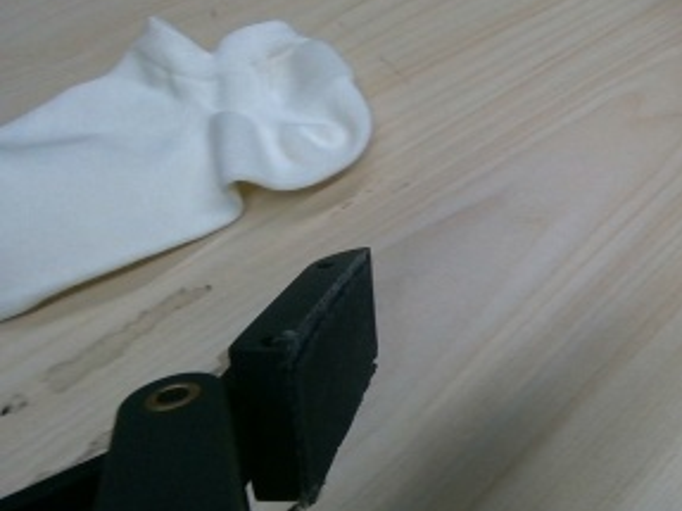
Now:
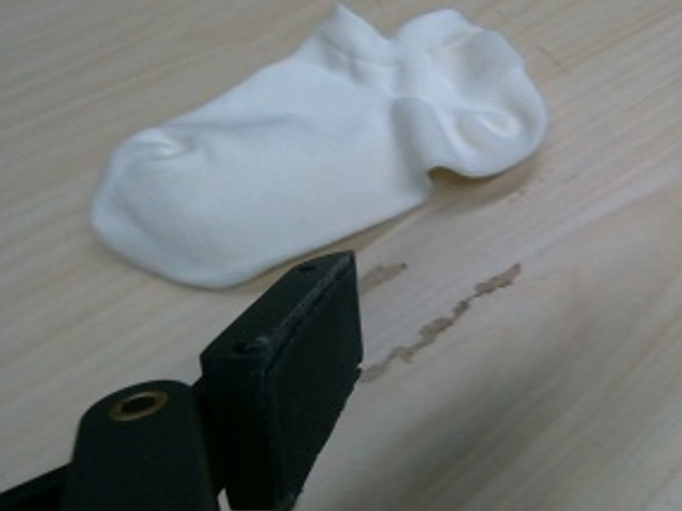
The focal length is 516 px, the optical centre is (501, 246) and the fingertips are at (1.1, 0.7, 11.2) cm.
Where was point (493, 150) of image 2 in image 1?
[310, 162]
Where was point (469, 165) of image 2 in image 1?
[280, 178]
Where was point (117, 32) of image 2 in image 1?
out of view
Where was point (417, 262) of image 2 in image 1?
[224, 283]
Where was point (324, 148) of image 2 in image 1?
[121, 167]
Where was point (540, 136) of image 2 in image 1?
[362, 145]
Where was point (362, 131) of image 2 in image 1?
[174, 148]
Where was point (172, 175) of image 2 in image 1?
out of view
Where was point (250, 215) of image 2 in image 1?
[18, 241]
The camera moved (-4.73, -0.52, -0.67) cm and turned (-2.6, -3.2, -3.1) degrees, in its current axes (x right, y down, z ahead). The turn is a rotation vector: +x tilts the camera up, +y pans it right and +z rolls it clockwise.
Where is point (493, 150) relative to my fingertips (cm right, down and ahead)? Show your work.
In image 1: (310, 162)
Lens distortion: small
With the camera's turn undone = (310, 162) rotated by (2.6, 3.2, 3.1) degrees = (346, 130)
Parallax in x = 346 - 493 = -147 px
Pixels from centre = 346 - 501 = -155 px
Depth = (focal length * move right - pixels from centre * move ahead) / parallax = (516 * (-4.73) - (-155) * (-0.67)) / (-147) = (-2440.68 - 103.85) / (-147) = -2544.53 / (-147) = 17.3 cm
Right of the camera = (x - centre x) * depth / focal length = (493 - 501) * 17.3 / 516 = -0.3 cm
Down from the camera = (y - centre y) * depth / focal length = (150 - 246) * 17.3 / 516 = -3.2 cm
Offset = (right, down, depth) - fingertips = (-0.3, -3.2, 17.3) - (1.1, 0.7, 11.2) = (-1.4, -3.9, 6.1) cm
Is that point where the fingertips would close? no
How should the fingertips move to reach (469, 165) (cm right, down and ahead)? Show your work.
In image 1: (280, 178)
Lens distortion: small
With the camera's turn undone = (280, 178) rotated by (2.6, 3.2, 3.1) degrees = (316, 145)
Parallax in x = 316 - 469 = -153 px
Pixels from centre = 316 - 501 = -185 px
Depth = (focal length * move right - pixels from centre * move ahead) / parallax = (516 * (-4.73) - (-185) * (-0.67)) / (-153) = (-2440.68 - 123.95) / (-153) = -2564.63 / (-153) = 16.8 cm
Right of the camera = (x - centre x) * depth / focal length = (469 - 501) * 16.8 / 516 = -1.0 cm
Down from the camera = (y - centre y) * depth / focal length = (165 - 246) * 16.8 / 516 = -2.6 cm
Offset = (right, down, depth) - fingertips = (-1.0, -2.6, 16.8) - (1.1, 0.7, 11.2) = (-2.1, -3.3, 5.6) cm
Is that point where the fingertips would close? no
